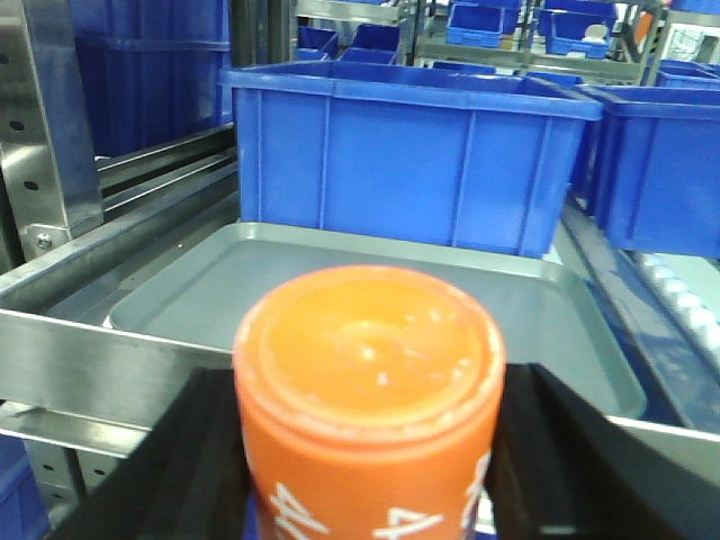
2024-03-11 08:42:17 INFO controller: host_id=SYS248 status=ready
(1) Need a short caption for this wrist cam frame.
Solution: A rounded orange object with white markings held in front of a grey tray and blue bins.
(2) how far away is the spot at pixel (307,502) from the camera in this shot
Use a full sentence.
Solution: The camera is separated from the spot at pixel (307,502) by 8.6 centimetres.
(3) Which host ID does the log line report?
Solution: The log line reports host ID SYS248.
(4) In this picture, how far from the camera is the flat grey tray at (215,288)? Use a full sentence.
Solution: The image puts the flat grey tray at (215,288) at a depth of 46.3 centimetres.
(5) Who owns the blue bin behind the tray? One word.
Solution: Unknown
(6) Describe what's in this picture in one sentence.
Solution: A blurry orange cylindrical object sits close to the camera, with a shallow grey tray on a metal frame and several blue plastic bins behind it.
